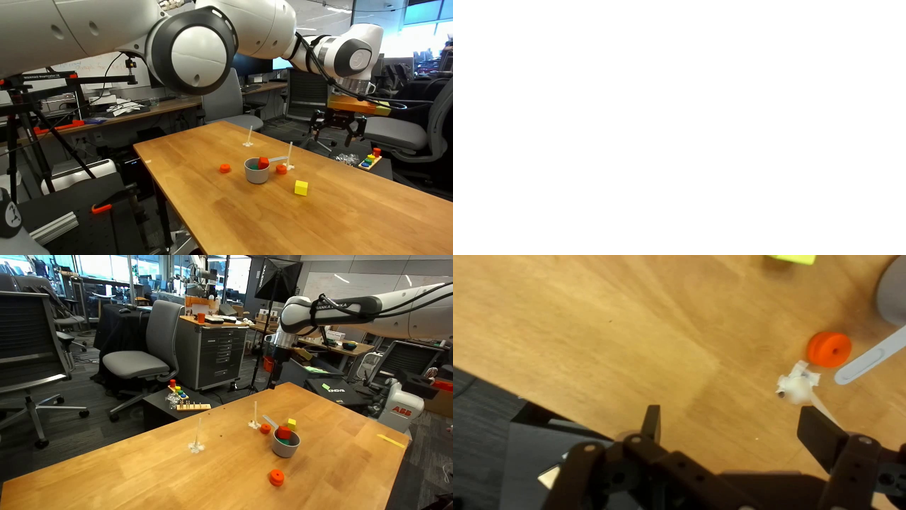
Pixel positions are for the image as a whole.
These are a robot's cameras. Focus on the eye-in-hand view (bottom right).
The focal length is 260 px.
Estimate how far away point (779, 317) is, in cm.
26.5
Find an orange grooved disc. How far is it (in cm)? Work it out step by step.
Location: (829, 350)
Edges: (825, 367), (831, 331)
Apparent size = sqrt((831 - 825)^2 + (367 - 331)^2) = 36 px
Actual size ≈ 3.7 cm
Distance = focal length * actual size / apparent size = 260 * 3.7 / 36 = 26.7 cm
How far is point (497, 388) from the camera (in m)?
0.974
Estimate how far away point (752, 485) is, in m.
0.090
